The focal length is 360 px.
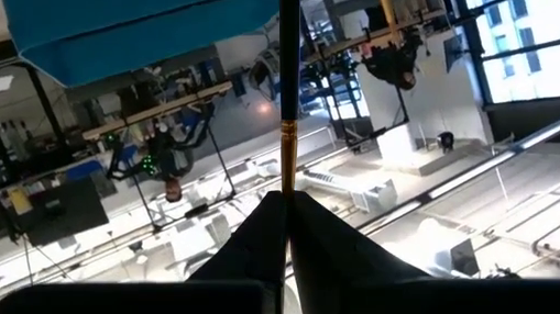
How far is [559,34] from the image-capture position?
393.5cm

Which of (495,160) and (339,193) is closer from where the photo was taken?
(495,160)

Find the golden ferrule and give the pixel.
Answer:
(286,157)

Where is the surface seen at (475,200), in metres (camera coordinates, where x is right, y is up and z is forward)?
(2.062, -0.458, 3.909)

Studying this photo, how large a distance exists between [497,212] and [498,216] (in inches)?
2.68

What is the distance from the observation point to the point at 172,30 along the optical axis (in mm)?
429

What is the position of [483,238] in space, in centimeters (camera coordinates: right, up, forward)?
(182.3, -73.5, 333.1)

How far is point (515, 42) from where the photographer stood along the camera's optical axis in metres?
4.220

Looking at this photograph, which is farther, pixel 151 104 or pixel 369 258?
pixel 151 104

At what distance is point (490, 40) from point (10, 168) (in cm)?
516.8

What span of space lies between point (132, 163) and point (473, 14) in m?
4.044

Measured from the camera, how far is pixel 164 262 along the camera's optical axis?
4142mm

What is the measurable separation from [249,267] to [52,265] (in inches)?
182.65

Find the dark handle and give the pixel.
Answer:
(286, 54)

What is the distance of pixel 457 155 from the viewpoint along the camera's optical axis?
4.581 m

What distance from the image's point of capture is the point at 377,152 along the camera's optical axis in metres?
4.815

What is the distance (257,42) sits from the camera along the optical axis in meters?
4.048

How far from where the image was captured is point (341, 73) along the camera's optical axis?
3.601 meters

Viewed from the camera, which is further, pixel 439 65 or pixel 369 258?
pixel 439 65
